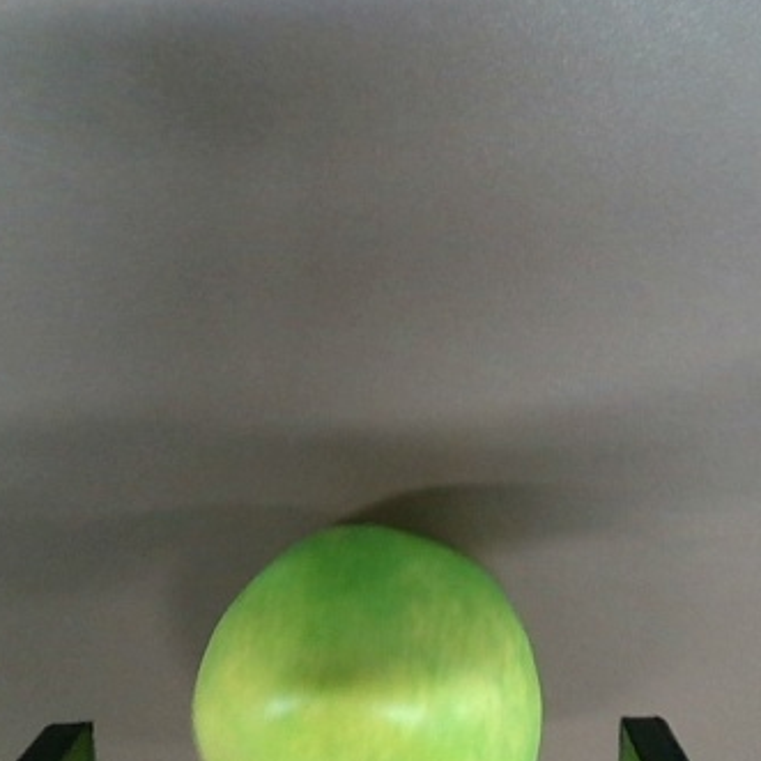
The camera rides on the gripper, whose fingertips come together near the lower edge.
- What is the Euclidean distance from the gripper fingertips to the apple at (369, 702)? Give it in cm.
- 1.9 cm in a straight line.
